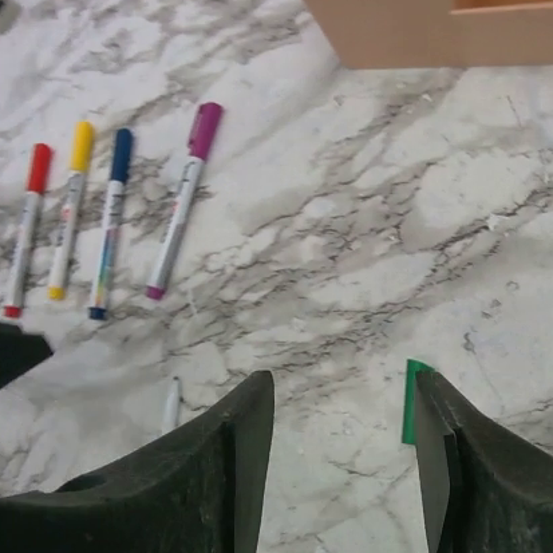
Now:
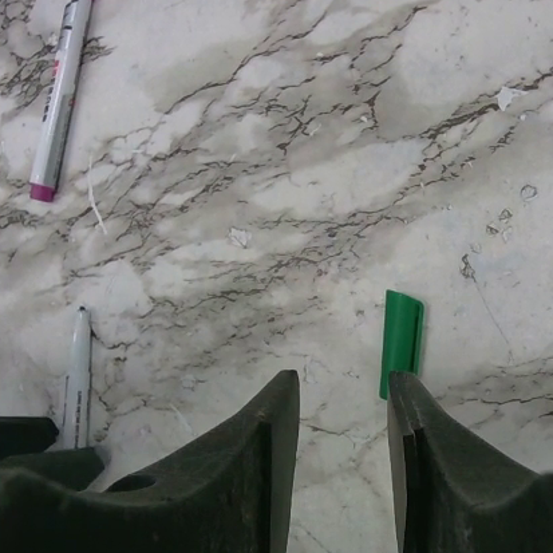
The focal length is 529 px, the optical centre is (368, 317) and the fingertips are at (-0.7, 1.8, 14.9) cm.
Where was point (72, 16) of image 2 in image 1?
[190, 173]
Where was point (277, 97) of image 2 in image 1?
[330, 223]
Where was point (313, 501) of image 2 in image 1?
[348, 533]
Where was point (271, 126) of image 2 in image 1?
[325, 244]
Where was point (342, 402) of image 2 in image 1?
[372, 449]
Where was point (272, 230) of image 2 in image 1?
[323, 318]
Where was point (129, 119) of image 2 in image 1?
[222, 241]
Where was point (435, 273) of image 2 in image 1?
[444, 347]
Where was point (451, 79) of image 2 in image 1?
[455, 209]
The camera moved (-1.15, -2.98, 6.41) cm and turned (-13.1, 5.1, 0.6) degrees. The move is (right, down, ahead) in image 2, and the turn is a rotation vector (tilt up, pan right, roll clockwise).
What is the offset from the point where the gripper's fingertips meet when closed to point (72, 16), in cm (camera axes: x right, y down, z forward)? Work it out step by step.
Match in image 1: (190, 173)
Lens distortion: small
With the camera's turn undone = (190, 173) rotated by (13.1, -5.1, -0.6) degrees = (113, 26)
Parallax in x = 113 - 72 = 41 px
Pixels from centre = 113 - 368 = -255 px
Depth = (focal length · move right - pixels from centre · move ahead) / parallax = (529 · (-1.15) - (-255) · 6.41) / 41 = (-608.35 - (-1634.55)) / 41 = 1026.2 / 41 = 25.0 cm
Right of the camera ≈ -14.2 cm
Down from the camera ≈ -14.5 cm
Offset = (right, down, depth) - fingertips = (-14.2, -14.5, 25.0) - (-0.7, 1.8, 14.9) = (-13.5, -16.3, 10.1) cm
Between the fingers? no
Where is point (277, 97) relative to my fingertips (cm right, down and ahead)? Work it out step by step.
Match in image 1: (330, 223)
Lens distortion: small
With the camera's turn undone = (330, 223) rotated by (13.1, -5.1, -0.6) degrees = (276, 89)
Parallax in y = 89 - 97 = -8 px, too small to triangulate
Depth by eye ≈ 22.4 cm
Right of the camera = (x - centre x) · depth / focal length = (277 - 368) · 22.4 / 529 = -3.9 cm
Down from the camera = (y - centre y) · depth / focal length = (97 - 317) · 22.4 / 529 = -9.3 cm
Offset = (right, down, depth) - fingertips = (-3.9, -9.3, 22.4) - (-0.7, 1.8, 14.9) = (-3.2, -11.1, 7.5) cm
Between the fingers? no
